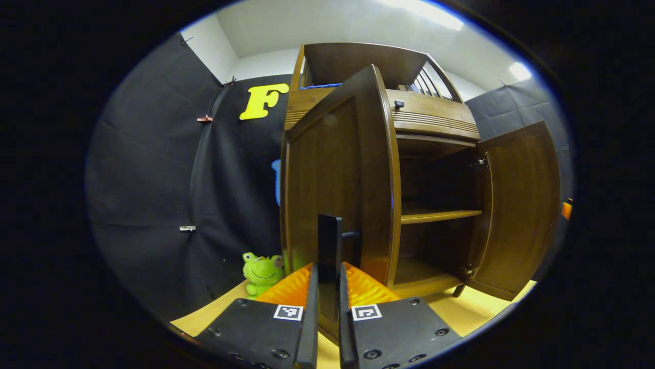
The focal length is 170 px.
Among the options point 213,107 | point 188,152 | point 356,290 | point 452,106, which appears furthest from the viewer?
point 213,107

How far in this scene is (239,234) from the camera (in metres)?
0.78

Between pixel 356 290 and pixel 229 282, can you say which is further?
pixel 229 282

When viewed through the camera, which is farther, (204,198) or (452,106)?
(204,198)

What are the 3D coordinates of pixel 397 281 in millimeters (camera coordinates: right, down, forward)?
(246, 373, 440)

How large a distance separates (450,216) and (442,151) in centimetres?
29.2

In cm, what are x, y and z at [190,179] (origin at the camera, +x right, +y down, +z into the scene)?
(-74.6, -4.4, 67.0)

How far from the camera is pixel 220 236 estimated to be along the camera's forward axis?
75.2 centimetres

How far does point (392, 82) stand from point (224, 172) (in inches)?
43.42

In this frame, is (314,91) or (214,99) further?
(214,99)

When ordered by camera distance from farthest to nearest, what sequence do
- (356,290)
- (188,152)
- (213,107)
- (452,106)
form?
(213,107), (188,152), (452,106), (356,290)

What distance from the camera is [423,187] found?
0.69 metres

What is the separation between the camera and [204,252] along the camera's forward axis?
2.241 feet

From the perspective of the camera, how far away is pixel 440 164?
1.844ft

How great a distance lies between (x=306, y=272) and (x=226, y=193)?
85.1 centimetres

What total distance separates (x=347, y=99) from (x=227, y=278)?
1146mm

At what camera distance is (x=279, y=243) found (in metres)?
0.81

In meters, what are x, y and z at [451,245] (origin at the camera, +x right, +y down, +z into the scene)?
(0.466, 0.250, 0.443)

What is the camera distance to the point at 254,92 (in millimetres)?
832

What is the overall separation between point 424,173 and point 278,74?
1.20m

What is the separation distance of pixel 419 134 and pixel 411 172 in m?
0.38

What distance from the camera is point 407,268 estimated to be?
53.3 cm

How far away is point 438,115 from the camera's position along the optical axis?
33.7 cm
